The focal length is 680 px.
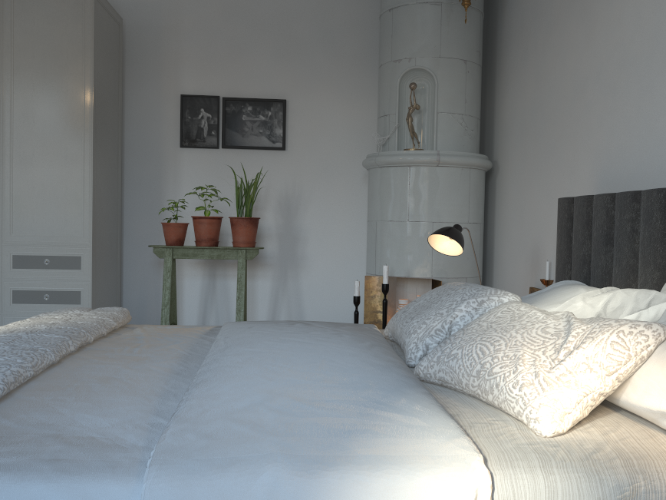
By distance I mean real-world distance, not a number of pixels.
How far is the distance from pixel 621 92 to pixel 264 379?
6.15 feet

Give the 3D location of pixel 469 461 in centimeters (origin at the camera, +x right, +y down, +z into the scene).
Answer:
(22, 35, 111)

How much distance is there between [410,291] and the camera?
4.08 m

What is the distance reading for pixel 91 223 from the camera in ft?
12.2

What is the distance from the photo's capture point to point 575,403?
1298mm

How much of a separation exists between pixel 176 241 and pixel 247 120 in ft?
3.27

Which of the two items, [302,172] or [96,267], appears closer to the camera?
[96,267]

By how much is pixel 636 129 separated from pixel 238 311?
238cm

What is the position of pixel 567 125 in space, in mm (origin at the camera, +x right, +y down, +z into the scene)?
(1056, -560, 3042)

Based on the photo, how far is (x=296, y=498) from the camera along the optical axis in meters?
1.04

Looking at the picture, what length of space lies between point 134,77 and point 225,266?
1.35 metres

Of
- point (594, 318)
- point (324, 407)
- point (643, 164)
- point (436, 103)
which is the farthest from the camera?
point (436, 103)

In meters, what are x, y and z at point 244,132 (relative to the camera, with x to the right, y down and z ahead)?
(-0.58, -0.77, 4.48)

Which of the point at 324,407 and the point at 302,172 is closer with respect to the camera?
the point at 324,407

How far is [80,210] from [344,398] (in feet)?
9.26

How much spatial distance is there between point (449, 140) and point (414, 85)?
364 millimetres

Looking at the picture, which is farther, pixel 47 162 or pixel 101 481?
pixel 47 162

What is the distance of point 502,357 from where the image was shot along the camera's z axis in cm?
145

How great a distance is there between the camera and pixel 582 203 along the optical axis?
2.48 m

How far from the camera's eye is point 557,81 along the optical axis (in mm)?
3169

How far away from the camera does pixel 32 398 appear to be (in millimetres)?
1401

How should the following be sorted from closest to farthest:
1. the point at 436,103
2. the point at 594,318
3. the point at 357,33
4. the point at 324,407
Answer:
the point at 324,407
the point at 594,318
the point at 436,103
the point at 357,33

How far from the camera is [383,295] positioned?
3.92 metres
